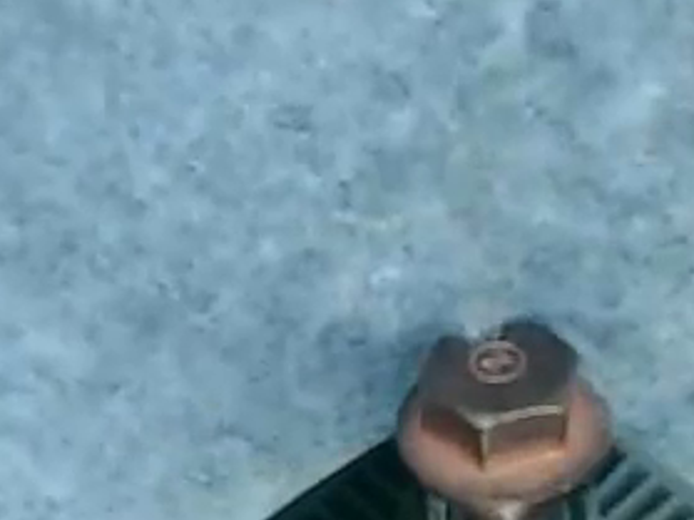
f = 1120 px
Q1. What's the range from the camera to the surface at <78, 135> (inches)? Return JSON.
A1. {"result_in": 3.8}

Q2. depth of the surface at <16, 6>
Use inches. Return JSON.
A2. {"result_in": 3.6}

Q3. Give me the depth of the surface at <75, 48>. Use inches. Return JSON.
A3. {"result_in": 3.6}

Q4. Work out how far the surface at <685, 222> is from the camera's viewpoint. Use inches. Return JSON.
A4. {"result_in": 3.4}

